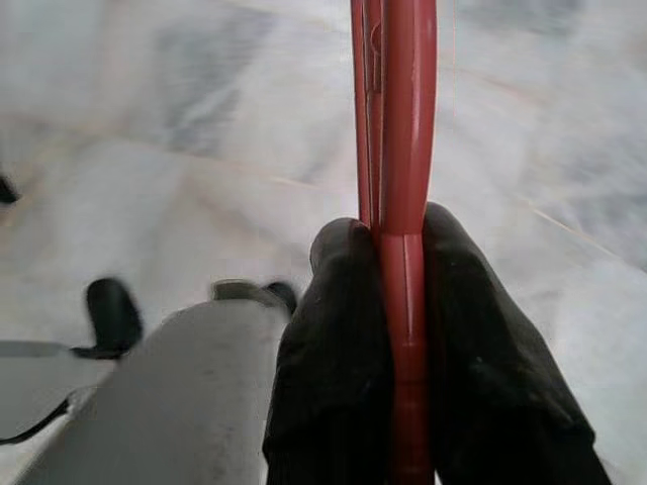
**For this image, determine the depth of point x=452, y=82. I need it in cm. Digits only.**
68

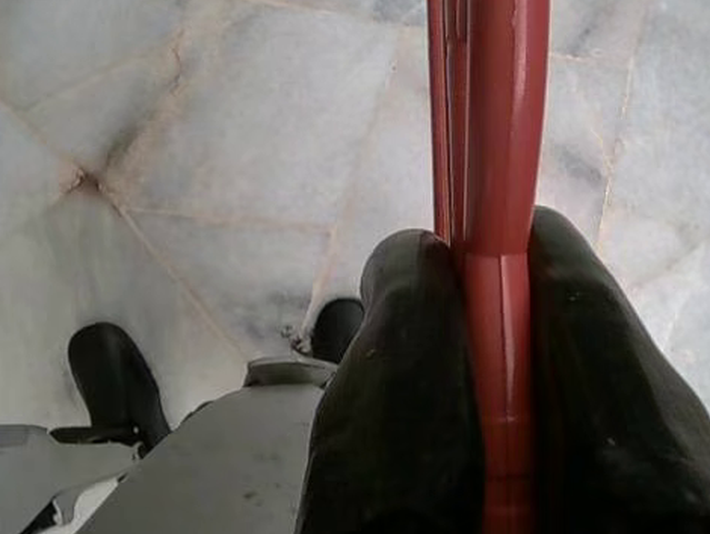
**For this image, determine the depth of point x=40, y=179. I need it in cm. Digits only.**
64

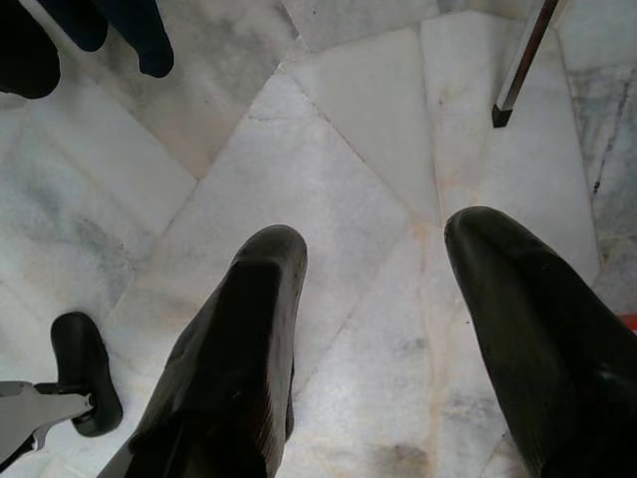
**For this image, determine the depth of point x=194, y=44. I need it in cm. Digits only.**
63

